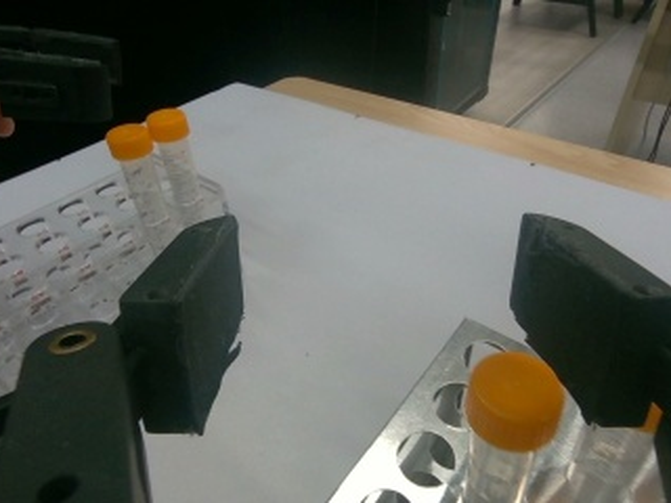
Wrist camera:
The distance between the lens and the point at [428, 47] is 148.5 cm.
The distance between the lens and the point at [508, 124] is 204.5 cm.
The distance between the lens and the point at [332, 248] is 34.2 cm.
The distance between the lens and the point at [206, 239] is 9.0 cm.
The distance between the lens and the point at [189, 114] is 54.6 cm.
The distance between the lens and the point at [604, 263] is 7.8 cm.
